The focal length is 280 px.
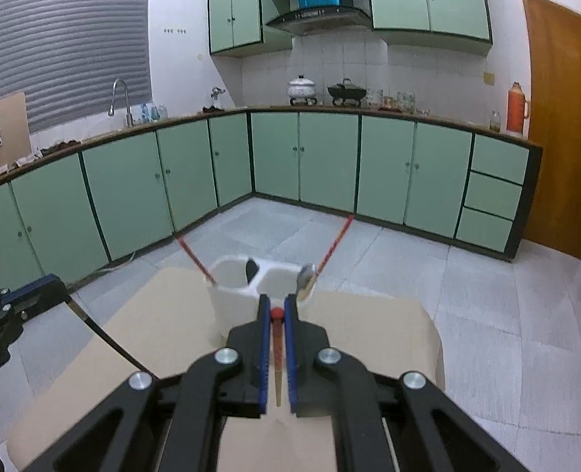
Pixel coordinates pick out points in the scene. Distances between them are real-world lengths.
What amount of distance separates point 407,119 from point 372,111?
9.35 inches

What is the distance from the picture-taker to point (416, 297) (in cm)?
123.0

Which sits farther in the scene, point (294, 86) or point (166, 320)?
point (294, 86)

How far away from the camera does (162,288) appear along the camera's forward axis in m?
0.54

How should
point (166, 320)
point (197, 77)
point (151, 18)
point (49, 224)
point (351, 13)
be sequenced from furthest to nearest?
point (197, 77)
point (151, 18)
point (351, 13)
point (49, 224)
point (166, 320)

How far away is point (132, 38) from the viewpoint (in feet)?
4.84

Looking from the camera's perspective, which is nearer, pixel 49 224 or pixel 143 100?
pixel 49 224

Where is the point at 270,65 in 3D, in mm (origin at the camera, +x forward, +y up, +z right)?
(2343, 1690, -174)

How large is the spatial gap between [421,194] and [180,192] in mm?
1582

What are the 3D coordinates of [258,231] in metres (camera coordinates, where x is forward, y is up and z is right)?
(1.868, 0.031, -0.218)

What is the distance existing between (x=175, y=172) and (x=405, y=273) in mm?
1529

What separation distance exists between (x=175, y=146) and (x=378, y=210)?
1434 millimetres

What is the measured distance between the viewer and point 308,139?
1919 mm

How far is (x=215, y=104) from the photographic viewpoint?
2.32 m

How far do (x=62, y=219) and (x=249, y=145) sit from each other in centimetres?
157.9

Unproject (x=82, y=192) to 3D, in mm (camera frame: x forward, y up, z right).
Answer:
(1169, 242, -1128)

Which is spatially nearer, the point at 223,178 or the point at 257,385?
the point at 257,385

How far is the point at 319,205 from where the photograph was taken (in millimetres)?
2113

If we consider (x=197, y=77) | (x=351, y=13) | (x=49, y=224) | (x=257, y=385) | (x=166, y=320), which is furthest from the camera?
(x=197, y=77)

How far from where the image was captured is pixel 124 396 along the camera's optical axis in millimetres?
54

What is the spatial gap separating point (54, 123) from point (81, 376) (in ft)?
6.10

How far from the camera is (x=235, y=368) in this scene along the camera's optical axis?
0.07 m

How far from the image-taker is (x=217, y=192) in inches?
80.49
